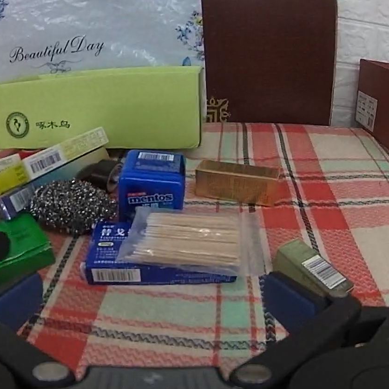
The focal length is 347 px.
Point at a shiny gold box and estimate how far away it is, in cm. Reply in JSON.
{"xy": [237, 183], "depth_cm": 32.3}
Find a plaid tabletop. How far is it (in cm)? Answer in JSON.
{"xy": [360, 185], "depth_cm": 33.1}
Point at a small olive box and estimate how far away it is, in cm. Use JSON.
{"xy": [313, 264], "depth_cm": 21.4}
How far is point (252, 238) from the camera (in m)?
0.279
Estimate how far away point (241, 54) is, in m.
0.484
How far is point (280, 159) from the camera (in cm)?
39.2
